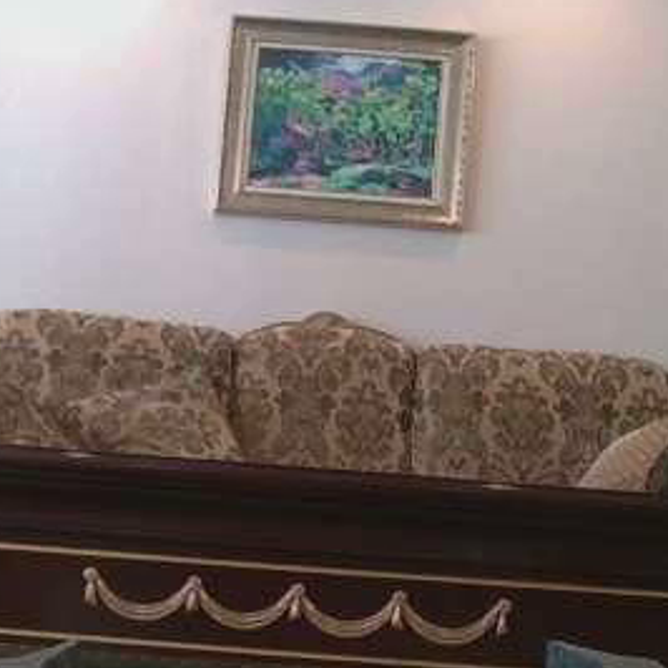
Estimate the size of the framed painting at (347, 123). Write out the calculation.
Physical size ≈ 79.6 cm
Opposite edges: (226, 114), (469, 132)
Apparent size = √((469 - 226)² + (132 - 114)²) = 244 px
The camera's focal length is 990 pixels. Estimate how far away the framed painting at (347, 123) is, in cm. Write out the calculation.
Depth = focal length × physical size / apparent size = 990 × 79.6 / 244 = 323.0 cm
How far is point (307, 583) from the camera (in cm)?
105.6
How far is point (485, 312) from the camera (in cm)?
319.2
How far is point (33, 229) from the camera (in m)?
3.228
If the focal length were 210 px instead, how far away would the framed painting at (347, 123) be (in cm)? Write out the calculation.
Depth = focal length × physical size / apparent size = 210 × 79.6 / 244 = 68.5 cm
